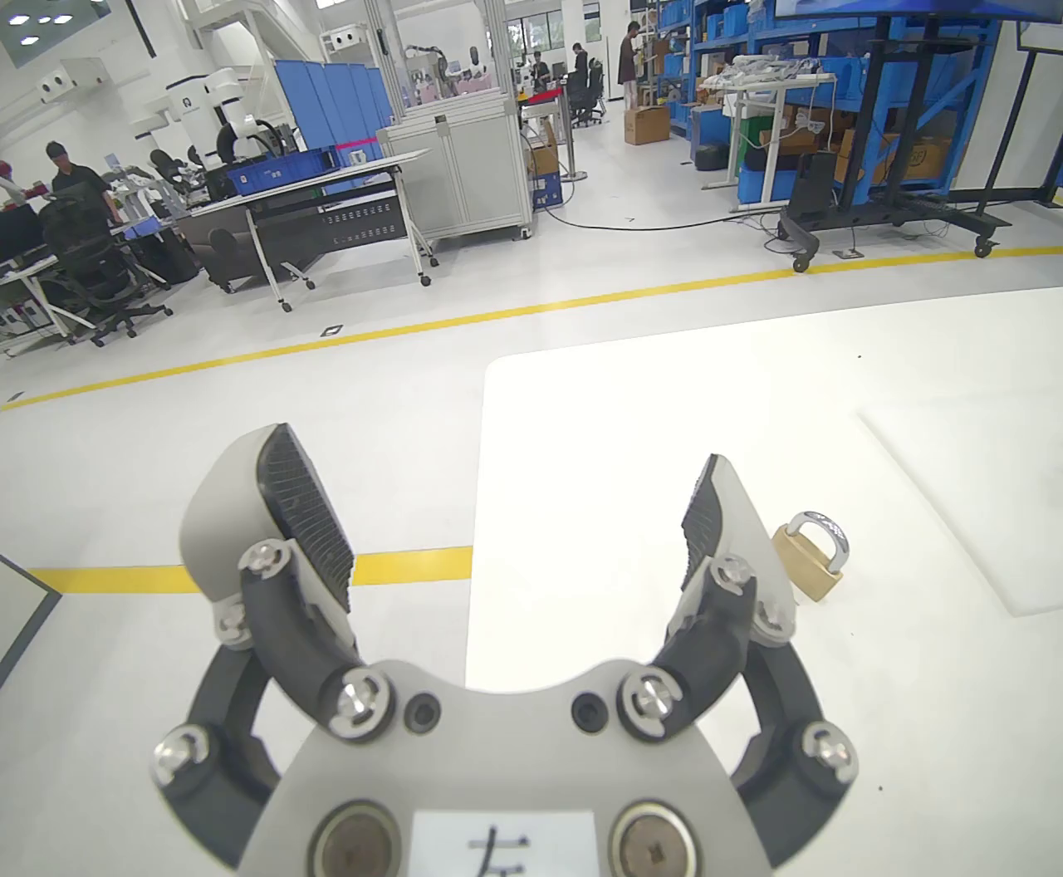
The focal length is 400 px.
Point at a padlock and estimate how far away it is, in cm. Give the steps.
Pixel: (810, 560)
Edge pixels: (791, 521), (837, 583)
Apparent size = √((837 − 791)² + (583 − 521)²) = 77 px
Physical size ≈ 4.5 cm
Depth = focal length × physical size ÷ apparent size = 400 × 4.5 ÷ 77 = 23.4 cm
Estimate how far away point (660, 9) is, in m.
4.056
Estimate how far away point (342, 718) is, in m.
0.058
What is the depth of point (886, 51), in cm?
157.3
